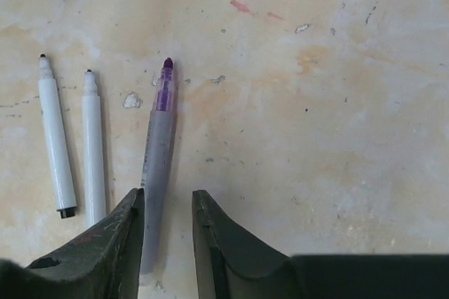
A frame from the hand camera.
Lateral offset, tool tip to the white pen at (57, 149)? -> Left: 0.057 m.
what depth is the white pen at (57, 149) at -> 0.174 m.
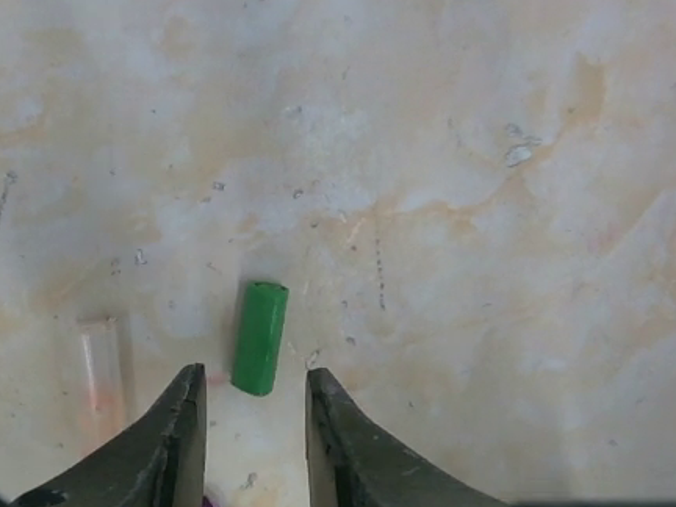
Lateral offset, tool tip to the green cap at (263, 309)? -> Right: 0.001 m.
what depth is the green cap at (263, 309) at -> 0.169 m.
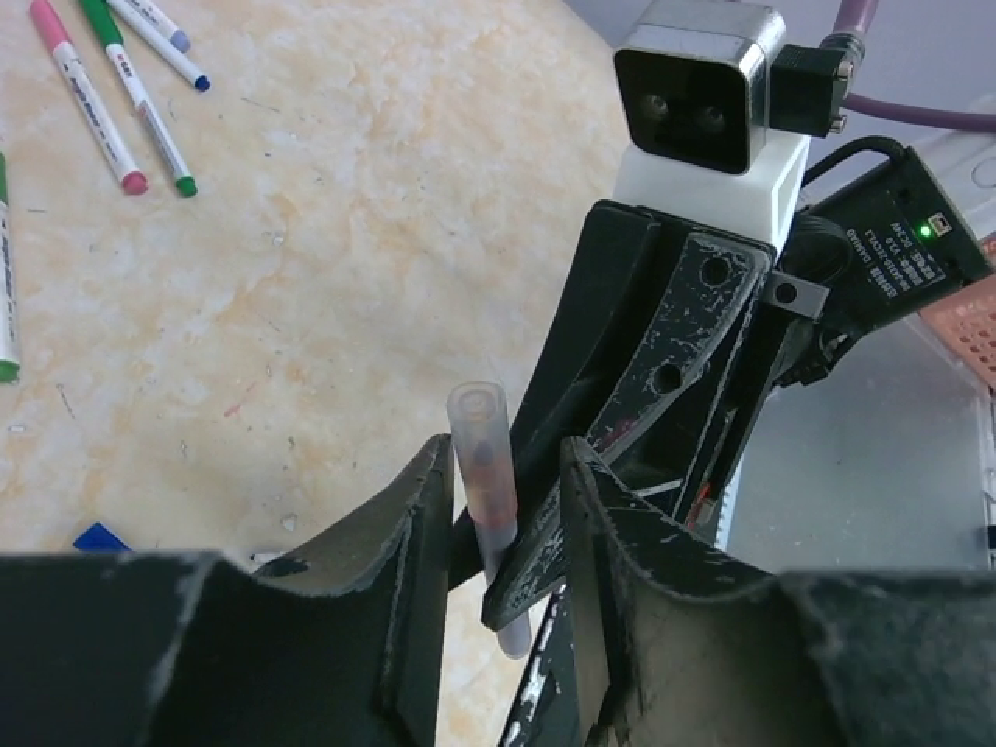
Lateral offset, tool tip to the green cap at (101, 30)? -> Left: 0.241 m.
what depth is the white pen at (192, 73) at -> 0.373 m.
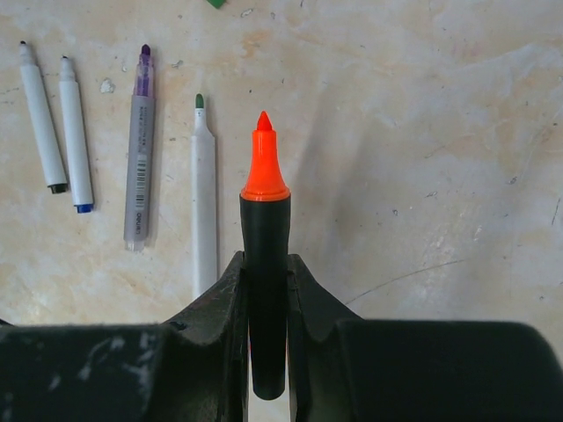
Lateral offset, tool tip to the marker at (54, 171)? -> Left: 0.123 m.
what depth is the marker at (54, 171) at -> 0.191 m.
